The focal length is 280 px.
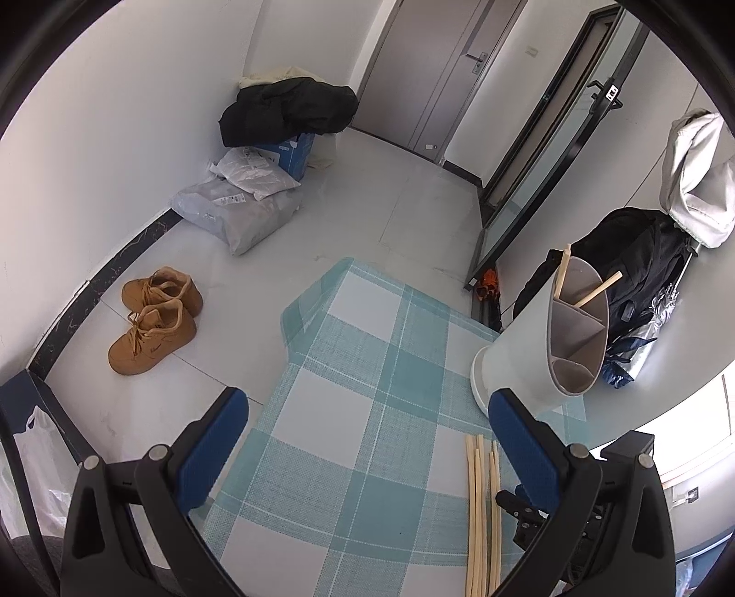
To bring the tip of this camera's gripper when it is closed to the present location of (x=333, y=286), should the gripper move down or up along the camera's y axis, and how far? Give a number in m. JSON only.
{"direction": "up", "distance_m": 0.066}

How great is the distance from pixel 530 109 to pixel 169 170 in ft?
7.580

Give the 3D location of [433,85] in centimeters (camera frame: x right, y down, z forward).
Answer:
(51.7, -176.8, 162.6)

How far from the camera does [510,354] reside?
25.5 cm

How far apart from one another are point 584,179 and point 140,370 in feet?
4.787

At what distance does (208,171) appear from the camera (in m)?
0.868

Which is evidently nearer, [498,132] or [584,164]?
[584,164]

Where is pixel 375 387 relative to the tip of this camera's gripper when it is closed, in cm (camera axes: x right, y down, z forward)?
(0.8, 3.8, 13.9)

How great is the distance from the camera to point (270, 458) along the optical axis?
0.640 ft

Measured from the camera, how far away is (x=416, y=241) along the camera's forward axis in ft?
4.082

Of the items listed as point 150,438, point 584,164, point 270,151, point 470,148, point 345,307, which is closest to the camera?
point 345,307

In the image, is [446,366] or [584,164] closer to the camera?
[446,366]

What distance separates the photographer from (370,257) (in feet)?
3.490

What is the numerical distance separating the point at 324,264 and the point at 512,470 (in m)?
0.840

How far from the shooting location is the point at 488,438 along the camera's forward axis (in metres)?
0.276

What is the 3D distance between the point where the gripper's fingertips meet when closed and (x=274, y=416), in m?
0.127

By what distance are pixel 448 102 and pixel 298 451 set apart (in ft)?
7.923

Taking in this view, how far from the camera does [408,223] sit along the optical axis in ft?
4.319

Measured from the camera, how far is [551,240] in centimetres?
83.7

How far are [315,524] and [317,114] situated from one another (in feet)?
3.426

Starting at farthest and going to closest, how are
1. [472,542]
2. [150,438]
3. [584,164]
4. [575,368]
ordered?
[584,164], [150,438], [575,368], [472,542]

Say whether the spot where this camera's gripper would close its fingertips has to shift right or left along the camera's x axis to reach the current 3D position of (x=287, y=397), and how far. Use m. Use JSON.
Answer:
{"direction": "left", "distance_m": 0.069}

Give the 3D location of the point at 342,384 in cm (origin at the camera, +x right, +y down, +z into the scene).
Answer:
(-2.3, 6.7, 26.0)

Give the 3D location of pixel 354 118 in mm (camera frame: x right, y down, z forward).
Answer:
(-106, -1663, 2007)

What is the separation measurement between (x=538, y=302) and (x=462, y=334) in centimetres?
13.8

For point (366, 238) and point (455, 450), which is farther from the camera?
point (366, 238)

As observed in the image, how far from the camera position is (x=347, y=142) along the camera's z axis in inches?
69.58
